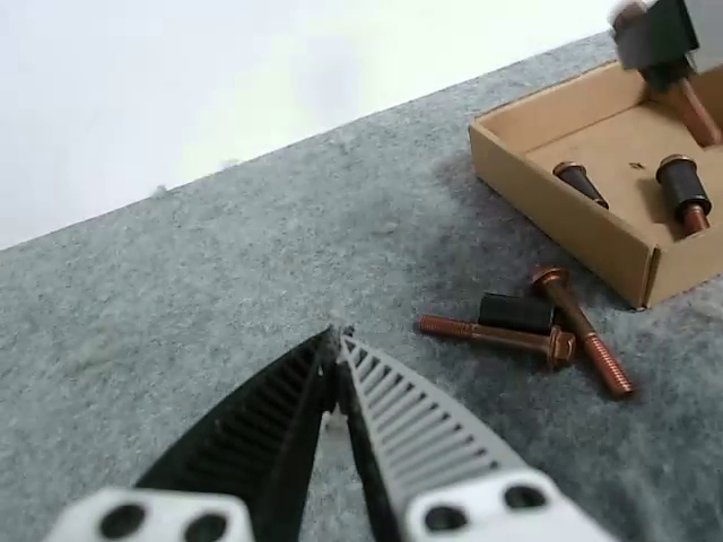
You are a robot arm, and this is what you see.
(1) Which is farther out, pixel (470, 471) or pixel (205, 367)?
A: pixel (205, 367)
B: pixel (470, 471)
Solution: A
(2) Find the depth of pixel (87, 68).
A: 0.123 meters
B: 0.369 meters
C: 0.255 meters
D: 0.177 meters
Solution: B
(3) Depth estimate for the black sleeve at pixel (517, 313), please.
A: 0.068 meters
B: 0.157 meters
C: 0.238 meters
D: 0.103 meters
Solution: C
(4) Where along the depth axis is the box at pixel (555, 204), counting from the camera?
A: 0.272 meters
B: 0.193 meters
Solution: A
(5) Which one is farther, camera-wise: pixel (175, 206) or pixel (286, 247)?
A: pixel (175, 206)
B: pixel (286, 247)
Solution: A
(6) What's the depth to pixel (424, 265)?
A: 0.459 meters
B: 0.299 meters
Solution: B
(7) What is the depth value of pixel (89, 88)?
A: 0.377 meters
B: 0.130 meters
C: 0.076 meters
D: 0.221 meters
Solution: A
(8) how far between the black sleeve at pixel (517, 313) and the box at pixel (555, 204)
A: 0.072 meters
B: 0.017 meters
C: 0.027 meters
D: 0.044 meters
Solution: A
